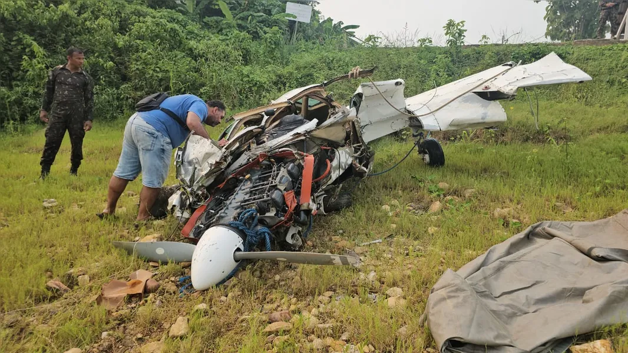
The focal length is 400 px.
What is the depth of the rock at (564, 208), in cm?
468.8
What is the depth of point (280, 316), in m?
2.863
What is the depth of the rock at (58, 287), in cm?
319.5
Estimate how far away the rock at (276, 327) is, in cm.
272.3
